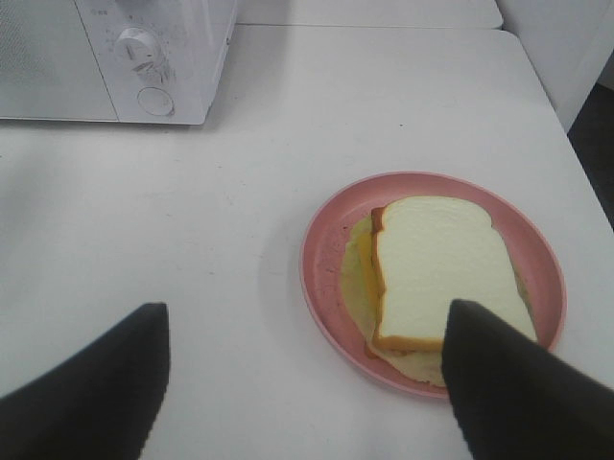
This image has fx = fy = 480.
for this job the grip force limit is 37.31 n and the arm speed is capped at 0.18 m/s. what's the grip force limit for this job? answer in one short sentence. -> the grip force limit is 37.31 n.
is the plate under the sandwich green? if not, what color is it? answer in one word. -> pink
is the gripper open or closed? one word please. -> open
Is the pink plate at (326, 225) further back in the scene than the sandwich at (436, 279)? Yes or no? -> Yes
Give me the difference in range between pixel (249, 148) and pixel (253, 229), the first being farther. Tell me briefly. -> Relative to pixel (253, 229), pixel (249, 148) is further back by 7.3 cm.
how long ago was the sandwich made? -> i can't tell from a photo when the sandwich was made.
